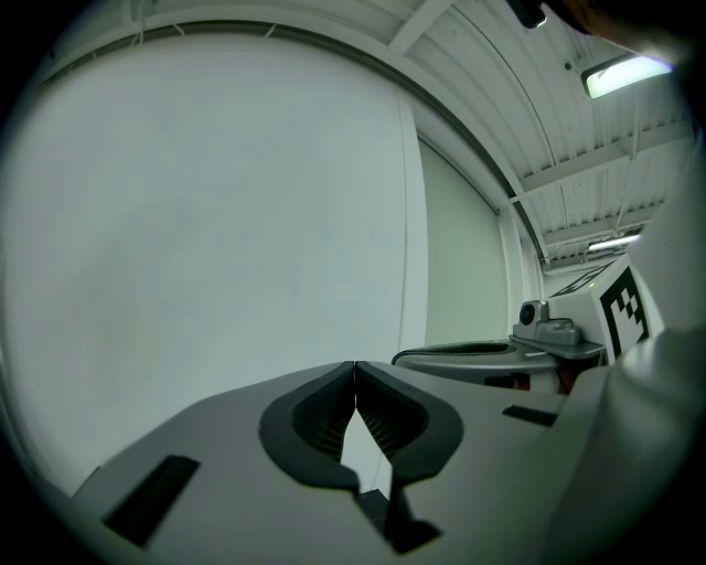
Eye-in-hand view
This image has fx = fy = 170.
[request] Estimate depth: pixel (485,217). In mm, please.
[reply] Pixel (485,217) sits about 1293 mm away.
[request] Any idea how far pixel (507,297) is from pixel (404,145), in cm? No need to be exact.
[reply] I'd say 175 cm.
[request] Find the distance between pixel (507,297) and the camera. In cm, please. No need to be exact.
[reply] That's 134 cm.
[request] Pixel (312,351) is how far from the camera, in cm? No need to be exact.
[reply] The depth is 31 cm.
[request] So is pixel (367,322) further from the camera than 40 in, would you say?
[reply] no
